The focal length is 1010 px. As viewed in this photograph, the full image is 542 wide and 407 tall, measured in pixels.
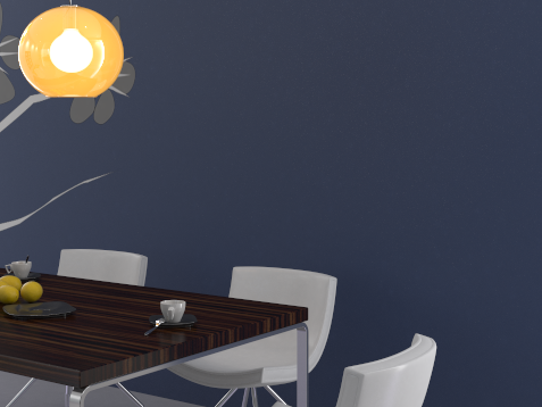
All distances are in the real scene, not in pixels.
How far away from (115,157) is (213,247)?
80cm

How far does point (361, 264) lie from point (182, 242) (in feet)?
3.43

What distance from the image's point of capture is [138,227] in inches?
210

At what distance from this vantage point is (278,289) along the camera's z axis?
4.36m

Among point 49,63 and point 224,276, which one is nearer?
point 49,63

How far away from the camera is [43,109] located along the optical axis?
18.7ft

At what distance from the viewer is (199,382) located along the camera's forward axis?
13.0ft

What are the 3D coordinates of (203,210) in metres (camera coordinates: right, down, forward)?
(-0.34, 0.04, 5.07)

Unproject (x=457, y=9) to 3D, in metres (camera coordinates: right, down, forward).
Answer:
(0.78, -0.81, 4.23)

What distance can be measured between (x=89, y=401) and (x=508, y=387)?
2169 millimetres

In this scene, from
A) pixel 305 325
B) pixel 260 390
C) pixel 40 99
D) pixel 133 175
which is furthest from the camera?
pixel 40 99

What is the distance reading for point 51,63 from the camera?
3.25m

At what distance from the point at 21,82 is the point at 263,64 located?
5.63 ft

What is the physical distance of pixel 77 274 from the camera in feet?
16.4

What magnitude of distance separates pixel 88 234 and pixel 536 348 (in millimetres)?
2541

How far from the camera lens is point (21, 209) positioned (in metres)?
5.84

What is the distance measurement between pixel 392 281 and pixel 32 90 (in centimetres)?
248

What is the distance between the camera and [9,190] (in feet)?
19.3

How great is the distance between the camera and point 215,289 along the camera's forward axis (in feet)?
16.6

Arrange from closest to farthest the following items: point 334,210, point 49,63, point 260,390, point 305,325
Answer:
point 49,63 < point 305,325 < point 334,210 < point 260,390

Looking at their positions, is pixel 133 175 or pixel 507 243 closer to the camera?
pixel 507 243

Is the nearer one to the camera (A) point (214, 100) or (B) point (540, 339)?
(B) point (540, 339)

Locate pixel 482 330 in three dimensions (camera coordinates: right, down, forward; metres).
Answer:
(0.88, 0.53, 4.27)
